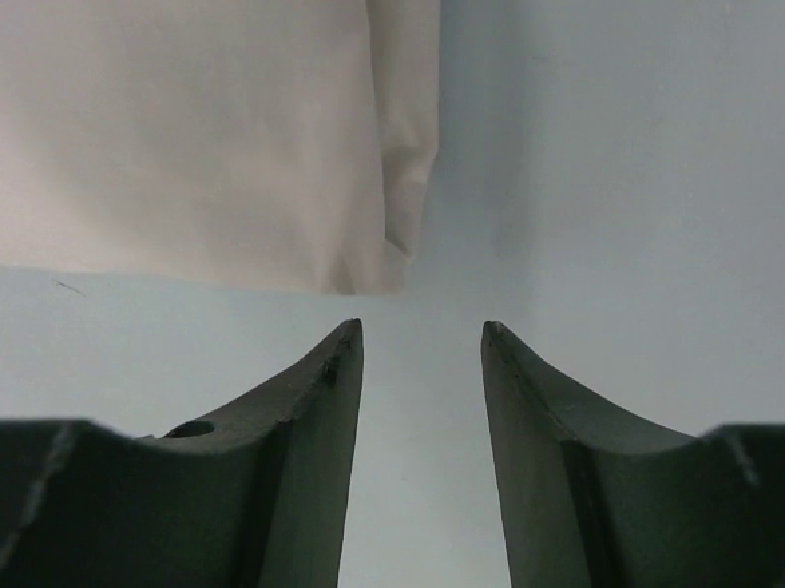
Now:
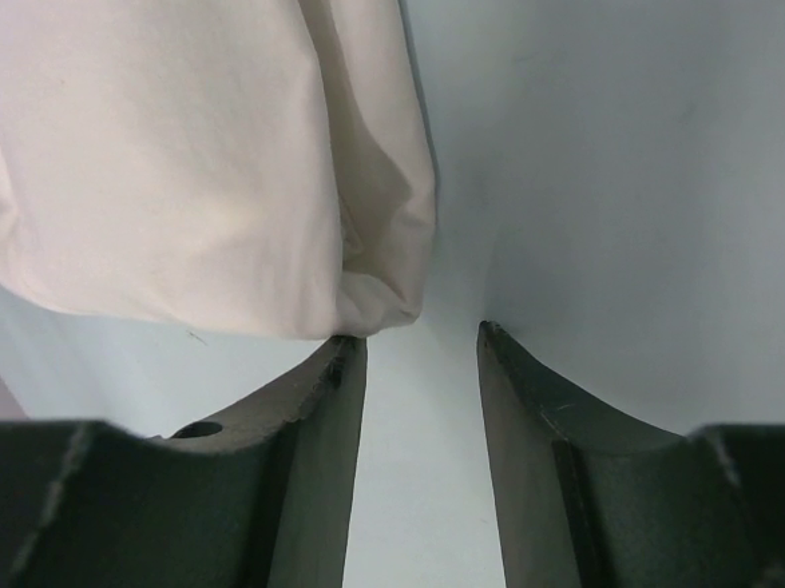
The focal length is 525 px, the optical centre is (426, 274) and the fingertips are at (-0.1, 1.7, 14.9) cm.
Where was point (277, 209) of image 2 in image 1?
[317, 163]
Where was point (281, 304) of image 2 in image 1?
[316, 259]
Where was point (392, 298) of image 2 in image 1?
[399, 256]
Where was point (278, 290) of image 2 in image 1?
[313, 245]
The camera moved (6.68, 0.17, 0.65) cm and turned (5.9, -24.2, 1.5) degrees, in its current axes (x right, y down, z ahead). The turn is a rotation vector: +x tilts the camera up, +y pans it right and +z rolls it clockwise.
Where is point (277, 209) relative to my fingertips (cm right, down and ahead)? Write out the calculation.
In image 1: (317, 163)
Lens distortion: small
Corrected for the turn = (317, 163) rotated by (-5.9, 24.2, -1.5) degrees = (540, 219)
Parallax in x = 540 - 277 = 263 px
Pixels from centre = 540 - 426 = 114 px
Depth = (focal length · move right - pixels from centre · move ahead) / parallax = (525 · 6.68 - 114 · 0.65) / 263 = (3507 - 74.1) / 263 = 3432.9 / 263 = 13.1 cm
Right of the camera = (x - centre x) · depth / focal length = (277 - 426) · 13.1 / 525 = -3.7 cm
Down from the camera = (y - centre y) · depth / focal length = (209 - 274) · 13.1 / 525 = -1.6 cm
From the fingertips = (right, down, depth) - fingertips = (-3.7, -1.6, 13.1) - (-0.1, 1.7, 14.9) = (-3.6, -3.3, -1.8) cm
If I closed now, would that point be between the fingertips? no
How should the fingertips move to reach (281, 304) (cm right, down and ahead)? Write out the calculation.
In image 1: (316, 259)
Lens distortion: small
Corrected for the turn = (316, 259) rotated by (-5.9, 24.2, -1.5) degrees = (542, 314)
Parallax in x = 542 - 281 = 261 px
Pixels from centre = 542 - 426 = 116 px
Depth = (focal length · move right - pixels from centre · move ahead) / parallax = (525 · 6.68 - 116 · 0.65) / 261 = (3507 - 75.4) / 261 = 3431.6 / 261 = 13.1 cm
Right of the camera = (x - centre x) · depth / focal length = (281 - 426) · 13.1 / 525 = -3.6 cm
Down from the camera = (y - centre y) · depth / focal length = (304 - 274) · 13.1 / 525 = 0.7 cm
From the fingertips = (right, down, depth) - fingertips = (-3.6, 0.7, 13.1) - (-0.1, 1.7, 14.9) = (-3.5, -1.0, -1.8) cm
If I closed now, would that point be between the fingertips? no
